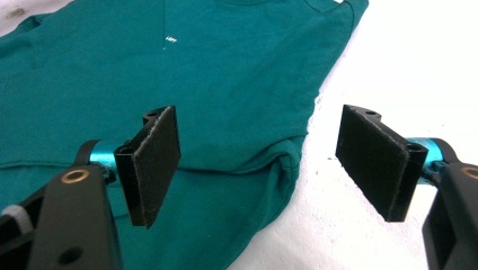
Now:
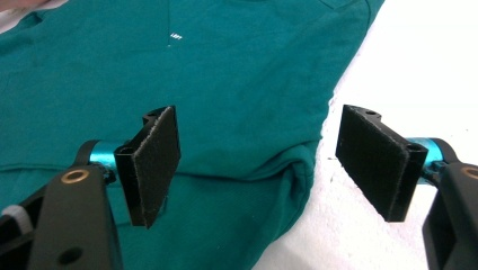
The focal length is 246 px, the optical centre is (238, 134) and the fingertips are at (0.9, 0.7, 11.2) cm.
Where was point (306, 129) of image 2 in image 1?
[292, 126]
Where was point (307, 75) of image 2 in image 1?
[294, 75]
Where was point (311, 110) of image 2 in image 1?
[298, 108]
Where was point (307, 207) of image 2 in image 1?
[293, 198]
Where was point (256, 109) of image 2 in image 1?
[246, 107]
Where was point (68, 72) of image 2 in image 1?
[66, 74]
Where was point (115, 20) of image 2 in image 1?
[112, 24]
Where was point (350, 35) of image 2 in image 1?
[335, 37]
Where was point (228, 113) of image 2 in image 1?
[220, 111]
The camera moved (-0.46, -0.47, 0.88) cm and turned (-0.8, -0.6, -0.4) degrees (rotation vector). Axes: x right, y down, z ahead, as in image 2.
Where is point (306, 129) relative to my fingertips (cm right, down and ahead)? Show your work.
In image 1: (292, 126)
Lens distortion: small
Corrected for the turn = (292, 126) rotated by (0.8, 0.6, 0.4) degrees = (295, 123)
Shift in x = 295 − 306 = -11 px
Pixels from centre = 295 − 238 = 57 px
Depth = (focal length × move right − pixels from centre × move ahead) ÷ shift = (246 × (-0.46) − 57 × 0.88) ÷ (-11) = (-113.16 − 50.16) ÷ (-11) = -163.32 ÷ (-11) = 14.8 cm
Right of the camera = (x − centre x) × depth ÷ focal length = (306 − 238) × 14.8 ÷ 246 = 4.1 cm
Down from the camera = (y − centre y) × depth ÷ focal length = (129 − 134) × 14.8 ÷ 246 = -0.3 cm
From the fingertips = (right, down, depth) − fingertips = (4.1, -0.3, 14.8) − (0.9, 0.7, 11.2) = (3.2, -1.0, 3.6) cm
Between the fingers? no
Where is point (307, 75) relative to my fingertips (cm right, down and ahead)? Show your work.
In image 1: (294, 75)
Lens distortion: small, but the shift is too small to rely on once the turn is undone
Estimated depth ≈ 18.3 cm
Right of the camera = (x − centre x) × depth ÷ focal length = (307 − 238) × 18.3 ÷ 246 = 5.1 cm
Down from the camera = (y − centre y) × depth ÷ focal length = (75 − 134) × 18.3 ÷ 246 = -4.4 cm
From the fingertips = (right, down, depth) − fingertips = (5.1, -4.4, 18.3) − (0.9, 0.7, 11.2) = (4.2, -5.1, 7.1) cm
Between the fingers? no
